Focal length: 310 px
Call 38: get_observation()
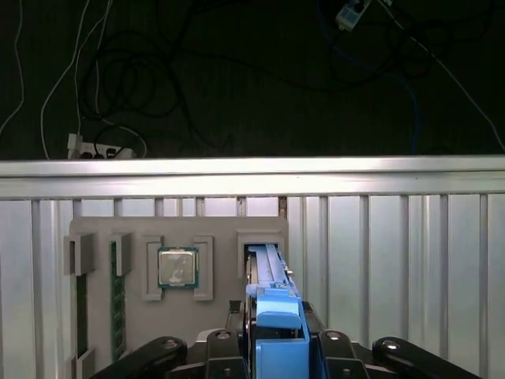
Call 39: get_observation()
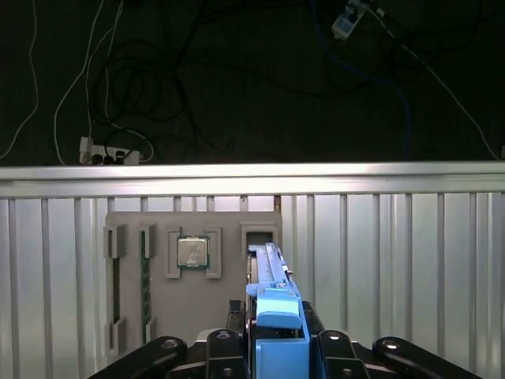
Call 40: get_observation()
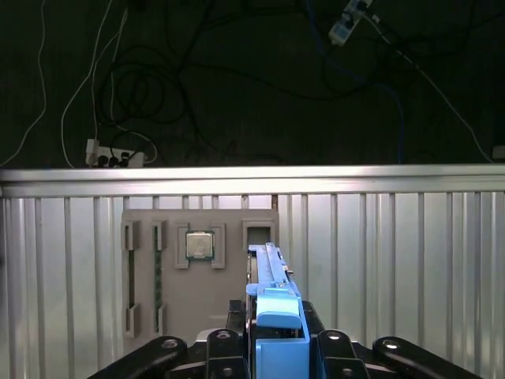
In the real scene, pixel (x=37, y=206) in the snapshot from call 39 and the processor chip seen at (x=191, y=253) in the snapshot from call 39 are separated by 19.7 centimetres, point to point.
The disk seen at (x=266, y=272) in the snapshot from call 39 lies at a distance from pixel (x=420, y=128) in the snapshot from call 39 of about 127.5 centimetres.
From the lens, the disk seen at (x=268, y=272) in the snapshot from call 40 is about 18.5 centimetres away.
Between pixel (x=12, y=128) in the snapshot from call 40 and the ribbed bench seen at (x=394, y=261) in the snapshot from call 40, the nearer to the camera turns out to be the ribbed bench seen at (x=394, y=261) in the snapshot from call 40.
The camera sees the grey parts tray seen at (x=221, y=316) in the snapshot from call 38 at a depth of 29.5 centimetres.
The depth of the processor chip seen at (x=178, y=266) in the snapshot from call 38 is 28.2 centimetres.
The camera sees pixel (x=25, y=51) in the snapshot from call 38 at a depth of 113.7 centimetres.
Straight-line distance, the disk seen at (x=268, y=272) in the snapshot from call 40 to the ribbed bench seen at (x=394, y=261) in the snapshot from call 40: 30.8 centimetres.
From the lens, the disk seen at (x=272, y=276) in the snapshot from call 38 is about 18.0 centimetres away.
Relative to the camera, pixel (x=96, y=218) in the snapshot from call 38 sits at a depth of 29.4 centimetres.
